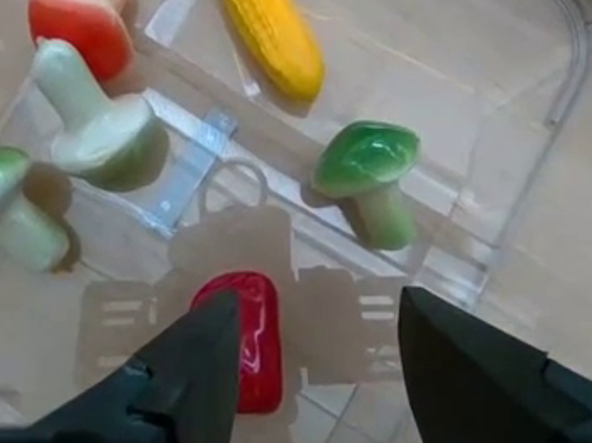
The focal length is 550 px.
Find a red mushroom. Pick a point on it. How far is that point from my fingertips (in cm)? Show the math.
Where the fingertips would meet: pixel (320, 313), depth ≈ 10.9 cm
Red mushroom: pixel (73, 14), depth ≈ 13.7 cm
Ahead = object depth − fingertip depth = 13.7 − 10.9 = 2.8 cm
Right of the fingertips ≈ -5.9 cm
Down from the fingertips ≈ -7.0 cm
Distance = √(ahead² + right² + down²) = √(2.8² + (-5.9)² + (-7.0)²) = 9.6 cm
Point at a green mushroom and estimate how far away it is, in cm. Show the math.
Location: (371, 153)
Edge pixels: (363, 223), (367, 121)
Apparent size = √((367 − 363)² + (223 − 121)²) = 102 px
Physical size ≈ 2.8 cm
Distance = focal length × physical size ÷ apparent size = 550 × 2.8 ÷ 102 = 15.1 cm
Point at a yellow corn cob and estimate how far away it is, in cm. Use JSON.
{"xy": [264, 16], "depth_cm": 15.0}
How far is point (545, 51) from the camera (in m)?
0.172
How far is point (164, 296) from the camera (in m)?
0.161
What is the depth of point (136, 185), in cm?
16.2
